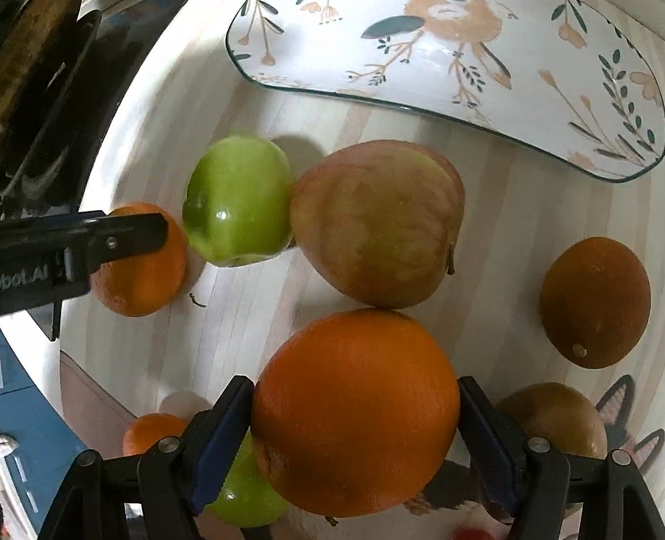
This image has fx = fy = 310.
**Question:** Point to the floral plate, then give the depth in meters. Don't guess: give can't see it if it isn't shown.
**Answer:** <456, 54>, 0.139 meters

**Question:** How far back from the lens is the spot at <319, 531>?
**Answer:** 0.146 meters.

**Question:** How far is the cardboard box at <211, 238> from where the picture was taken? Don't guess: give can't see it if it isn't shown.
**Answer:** can't see it

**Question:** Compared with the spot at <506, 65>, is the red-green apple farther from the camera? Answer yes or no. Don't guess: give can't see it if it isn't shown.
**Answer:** No.

